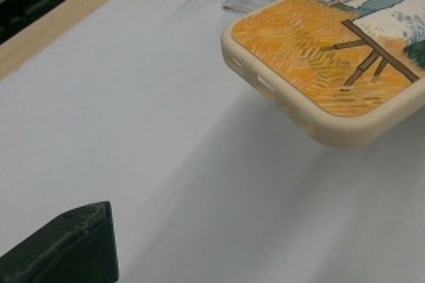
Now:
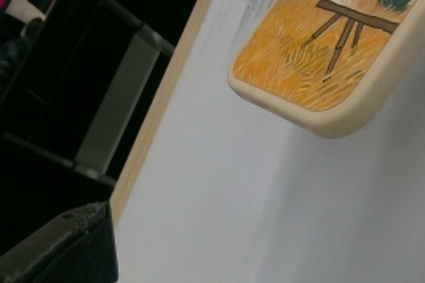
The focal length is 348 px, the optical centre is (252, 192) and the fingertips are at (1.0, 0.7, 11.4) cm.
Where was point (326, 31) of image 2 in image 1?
[350, 49]
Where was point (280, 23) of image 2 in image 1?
[298, 16]
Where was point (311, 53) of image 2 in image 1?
[331, 60]
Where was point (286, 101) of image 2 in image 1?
[296, 90]
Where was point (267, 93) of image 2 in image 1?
[273, 73]
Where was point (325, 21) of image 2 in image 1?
[349, 40]
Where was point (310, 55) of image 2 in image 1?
[330, 61]
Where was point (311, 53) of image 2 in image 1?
[331, 60]
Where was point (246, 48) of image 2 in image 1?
[253, 19]
